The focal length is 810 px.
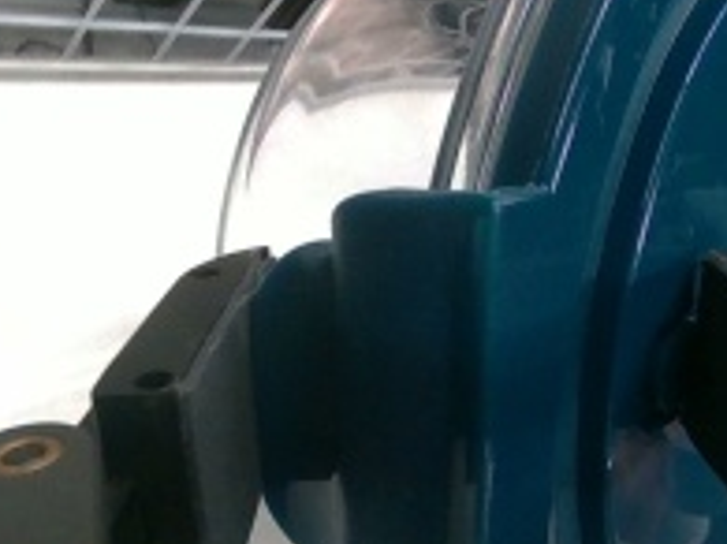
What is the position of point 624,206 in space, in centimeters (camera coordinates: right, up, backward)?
(3.2, 0.8, -9.9)

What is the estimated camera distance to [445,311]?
8.4 cm

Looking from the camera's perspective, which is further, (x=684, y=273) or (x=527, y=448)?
(x=684, y=273)

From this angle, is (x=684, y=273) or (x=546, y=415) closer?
(x=546, y=415)

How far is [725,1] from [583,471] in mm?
66

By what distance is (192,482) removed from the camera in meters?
0.08

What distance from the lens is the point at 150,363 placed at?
0.08 metres

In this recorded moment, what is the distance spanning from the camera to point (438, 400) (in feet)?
0.28

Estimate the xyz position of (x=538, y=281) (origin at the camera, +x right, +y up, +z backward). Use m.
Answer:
(0.019, -0.001, -0.087)

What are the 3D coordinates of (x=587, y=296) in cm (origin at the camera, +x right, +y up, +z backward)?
(2.7, -0.3, -9.6)

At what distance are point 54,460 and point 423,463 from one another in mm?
37

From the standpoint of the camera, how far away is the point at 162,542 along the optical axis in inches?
3.12

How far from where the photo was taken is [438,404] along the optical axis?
0.09 metres

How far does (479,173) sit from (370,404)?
29mm

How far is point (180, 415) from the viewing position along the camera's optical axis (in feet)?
0.25

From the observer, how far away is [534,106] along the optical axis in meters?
0.09

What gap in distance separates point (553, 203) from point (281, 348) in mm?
37

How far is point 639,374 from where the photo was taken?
0.10 meters

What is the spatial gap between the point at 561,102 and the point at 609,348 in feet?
0.10

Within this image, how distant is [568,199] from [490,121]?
0.043 feet
